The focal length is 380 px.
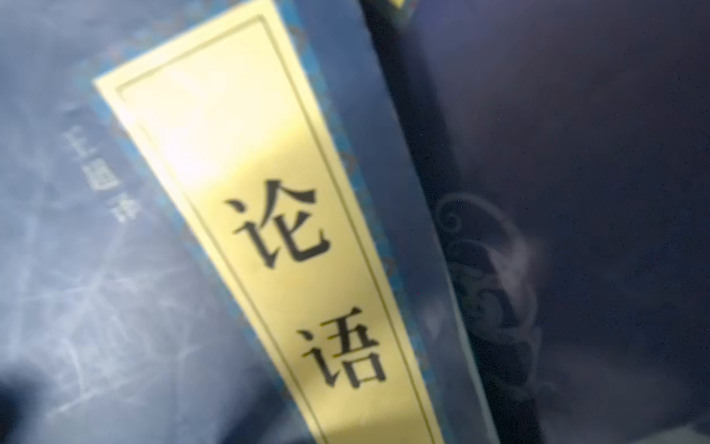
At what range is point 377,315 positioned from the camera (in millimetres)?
73

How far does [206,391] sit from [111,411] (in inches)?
0.97

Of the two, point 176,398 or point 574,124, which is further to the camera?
point 176,398

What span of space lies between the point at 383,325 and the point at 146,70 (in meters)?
0.058

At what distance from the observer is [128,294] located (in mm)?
80

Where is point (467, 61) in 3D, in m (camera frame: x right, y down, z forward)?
(0.019, -0.026, 0.067)

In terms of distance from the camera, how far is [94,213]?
0.076 m

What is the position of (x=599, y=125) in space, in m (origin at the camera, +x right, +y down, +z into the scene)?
(0.040, -0.014, 0.061)

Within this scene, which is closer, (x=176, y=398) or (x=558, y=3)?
(x=558, y=3)

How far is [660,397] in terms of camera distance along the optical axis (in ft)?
0.224

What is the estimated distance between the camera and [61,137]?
72 mm

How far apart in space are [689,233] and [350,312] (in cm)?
5.9

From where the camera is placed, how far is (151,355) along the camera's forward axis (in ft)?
0.275

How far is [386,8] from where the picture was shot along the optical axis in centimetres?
6.9

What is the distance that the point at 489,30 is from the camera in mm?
65

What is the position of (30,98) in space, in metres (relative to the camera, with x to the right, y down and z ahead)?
(-0.056, -0.020, 0.072)

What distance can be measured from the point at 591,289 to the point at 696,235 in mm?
18

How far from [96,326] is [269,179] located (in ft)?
0.166

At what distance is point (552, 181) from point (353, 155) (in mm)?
35

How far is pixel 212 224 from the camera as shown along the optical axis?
74mm
